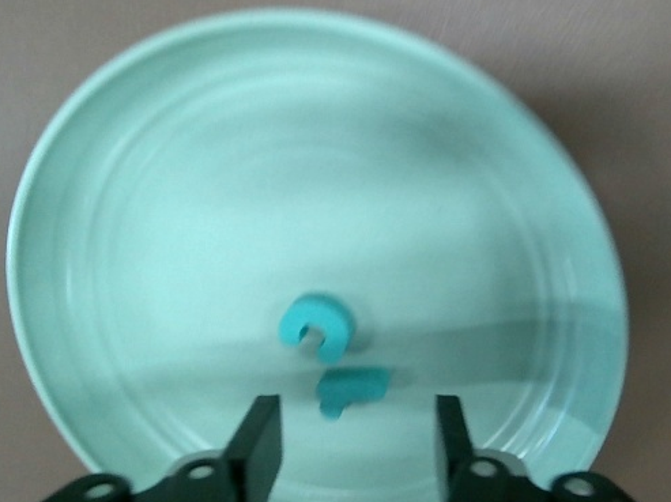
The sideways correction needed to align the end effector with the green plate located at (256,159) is 3 centimeters left.
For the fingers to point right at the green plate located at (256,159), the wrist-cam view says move up.
